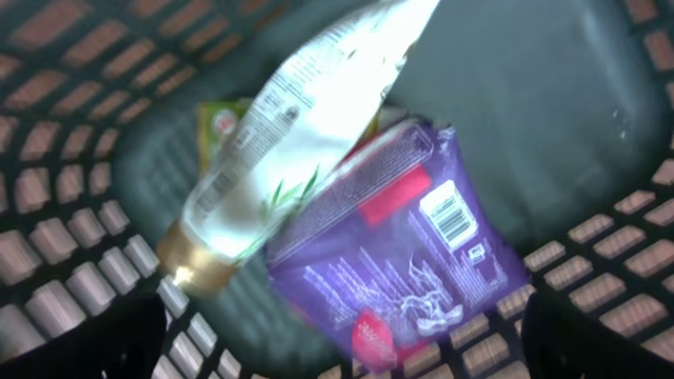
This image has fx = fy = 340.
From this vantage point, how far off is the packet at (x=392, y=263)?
7.2 inches.
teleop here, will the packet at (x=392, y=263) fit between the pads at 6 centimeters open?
Nope.
